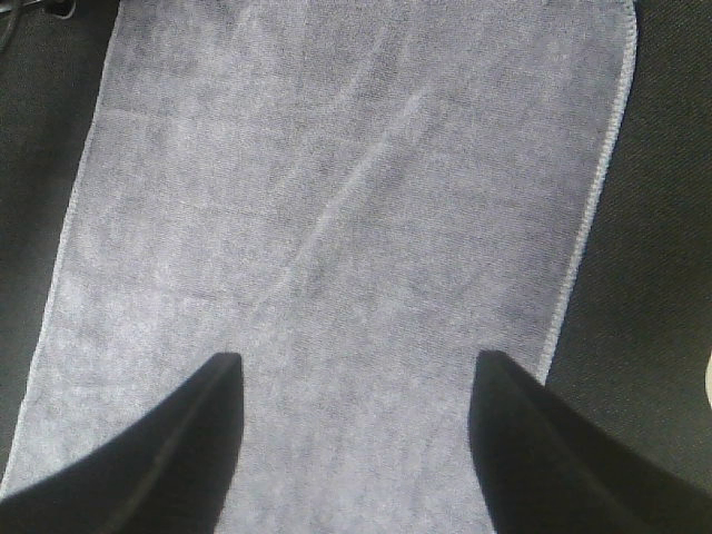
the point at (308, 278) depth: 32.1 cm.
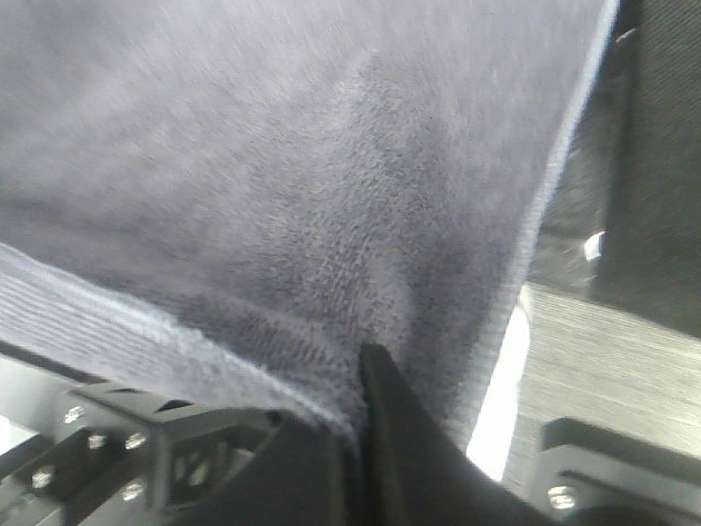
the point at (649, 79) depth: 24.1 cm.
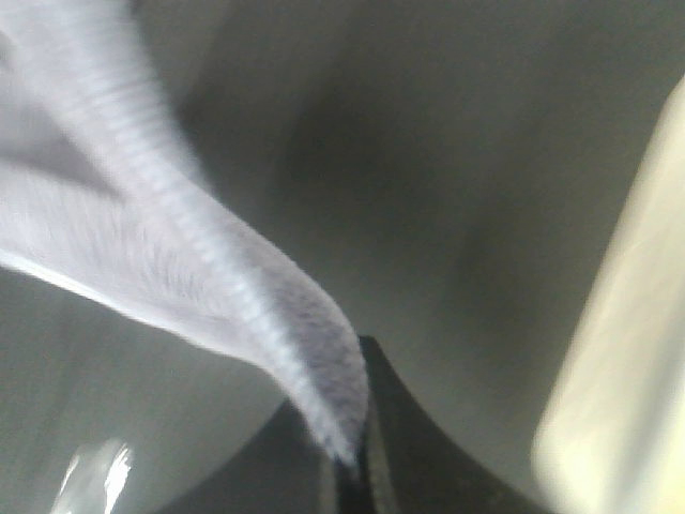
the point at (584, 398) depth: 36.8 cm.
